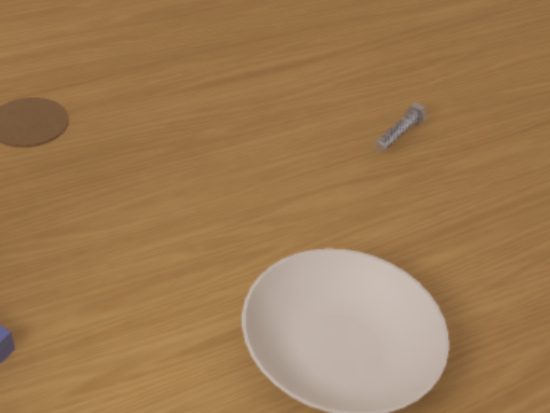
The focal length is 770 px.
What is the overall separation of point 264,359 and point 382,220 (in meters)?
0.243

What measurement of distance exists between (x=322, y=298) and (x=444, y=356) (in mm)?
131

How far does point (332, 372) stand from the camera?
2.272 ft

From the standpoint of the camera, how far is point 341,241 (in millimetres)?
818

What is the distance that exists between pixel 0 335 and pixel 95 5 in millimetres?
636

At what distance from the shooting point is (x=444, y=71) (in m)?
1.078

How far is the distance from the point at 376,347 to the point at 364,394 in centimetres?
5.4

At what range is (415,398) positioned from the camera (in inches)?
25.14

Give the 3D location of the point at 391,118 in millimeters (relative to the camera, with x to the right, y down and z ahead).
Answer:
(148, -112, 986)

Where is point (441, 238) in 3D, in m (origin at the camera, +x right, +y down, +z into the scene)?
(0.177, 0.033, 0.834)

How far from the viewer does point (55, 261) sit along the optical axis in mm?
763

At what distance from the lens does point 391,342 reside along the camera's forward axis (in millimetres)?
721

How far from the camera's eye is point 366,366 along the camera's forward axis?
2.297 ft

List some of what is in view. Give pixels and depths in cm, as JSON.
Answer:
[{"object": "coaster", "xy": [28, 123], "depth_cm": 91.4}, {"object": "bowl", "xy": [345, 332], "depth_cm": 72.6}, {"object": "bolt", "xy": [401, 127], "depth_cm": 94.3}]

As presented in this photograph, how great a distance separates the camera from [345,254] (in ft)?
2.470
